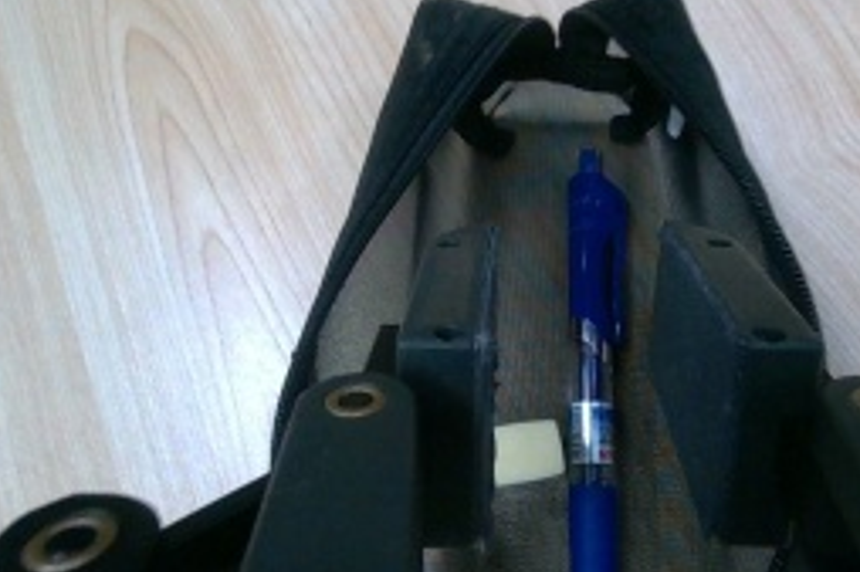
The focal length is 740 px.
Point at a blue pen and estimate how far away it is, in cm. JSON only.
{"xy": [597, 340], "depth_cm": 19.7}
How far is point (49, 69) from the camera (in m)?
0.255
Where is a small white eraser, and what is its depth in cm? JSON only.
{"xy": [523, 451], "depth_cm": 18.9}
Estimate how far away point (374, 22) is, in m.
0.250
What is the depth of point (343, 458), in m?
0.063
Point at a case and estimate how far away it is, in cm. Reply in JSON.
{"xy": [377, 187], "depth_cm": 14.2}
